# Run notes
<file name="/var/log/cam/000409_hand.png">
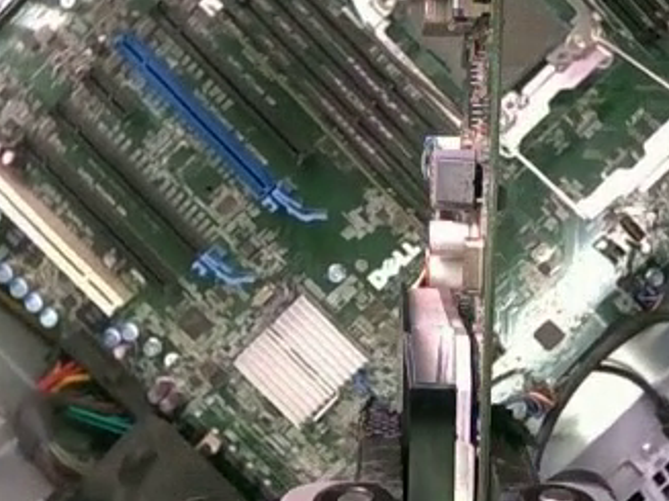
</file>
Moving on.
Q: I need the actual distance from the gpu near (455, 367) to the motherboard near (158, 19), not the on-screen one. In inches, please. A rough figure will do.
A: 10
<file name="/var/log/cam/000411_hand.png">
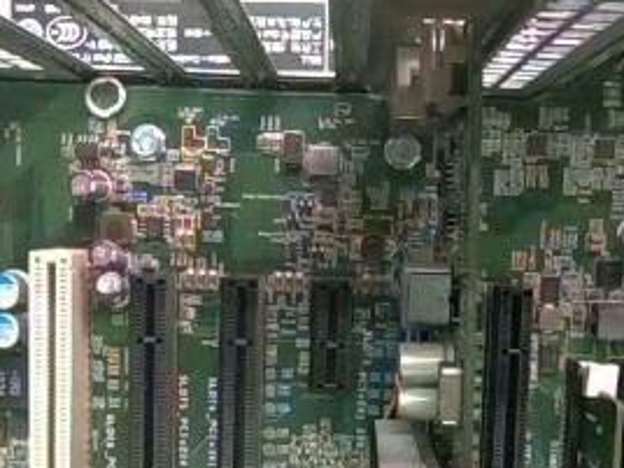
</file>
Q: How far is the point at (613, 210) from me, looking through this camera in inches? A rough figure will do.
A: 8
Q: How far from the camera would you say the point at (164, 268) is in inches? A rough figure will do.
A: 8
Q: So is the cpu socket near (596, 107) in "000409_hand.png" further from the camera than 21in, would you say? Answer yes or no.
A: No
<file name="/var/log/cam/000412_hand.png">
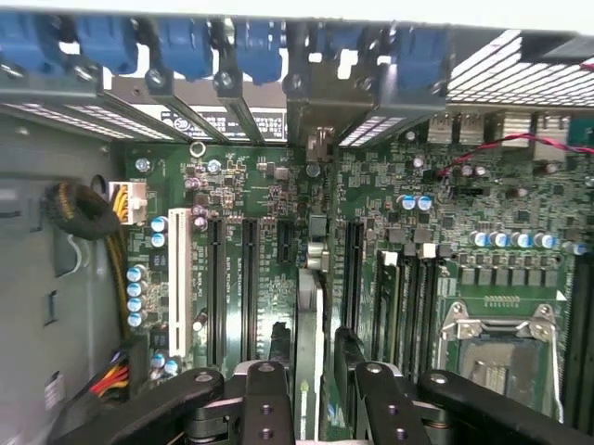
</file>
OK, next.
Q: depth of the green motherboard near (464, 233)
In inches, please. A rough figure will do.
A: 9
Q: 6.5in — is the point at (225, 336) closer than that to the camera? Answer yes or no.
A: No
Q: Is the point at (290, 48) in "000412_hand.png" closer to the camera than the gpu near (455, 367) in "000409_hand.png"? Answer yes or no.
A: Yes
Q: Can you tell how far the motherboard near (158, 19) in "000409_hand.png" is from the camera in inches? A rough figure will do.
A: 13
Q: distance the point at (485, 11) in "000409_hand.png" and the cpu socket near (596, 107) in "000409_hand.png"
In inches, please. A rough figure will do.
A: 9
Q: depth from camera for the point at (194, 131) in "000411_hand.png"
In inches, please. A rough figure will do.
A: 8
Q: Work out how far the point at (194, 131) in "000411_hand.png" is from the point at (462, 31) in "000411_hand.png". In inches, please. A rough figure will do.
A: 3
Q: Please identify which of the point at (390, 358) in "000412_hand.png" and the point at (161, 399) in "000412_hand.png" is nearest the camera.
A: point at (161, 399) in "000412_hand.png"
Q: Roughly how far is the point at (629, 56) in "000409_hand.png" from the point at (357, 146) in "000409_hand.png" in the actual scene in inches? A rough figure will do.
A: 5
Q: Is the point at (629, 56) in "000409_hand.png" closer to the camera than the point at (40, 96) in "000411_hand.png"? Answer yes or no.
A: No
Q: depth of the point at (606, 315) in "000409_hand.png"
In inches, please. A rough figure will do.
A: 14
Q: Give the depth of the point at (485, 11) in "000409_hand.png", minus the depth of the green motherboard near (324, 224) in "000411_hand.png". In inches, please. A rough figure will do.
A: -3
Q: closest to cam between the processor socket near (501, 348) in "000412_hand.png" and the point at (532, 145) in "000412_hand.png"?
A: point at (532, 145) in "000412_hand.png"
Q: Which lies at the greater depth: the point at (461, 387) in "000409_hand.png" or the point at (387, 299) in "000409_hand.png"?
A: point at (387, 299) in "000409_hand.png"
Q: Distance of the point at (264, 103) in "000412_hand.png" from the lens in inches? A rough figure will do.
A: 5
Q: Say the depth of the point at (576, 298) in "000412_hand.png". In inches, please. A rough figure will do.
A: 9
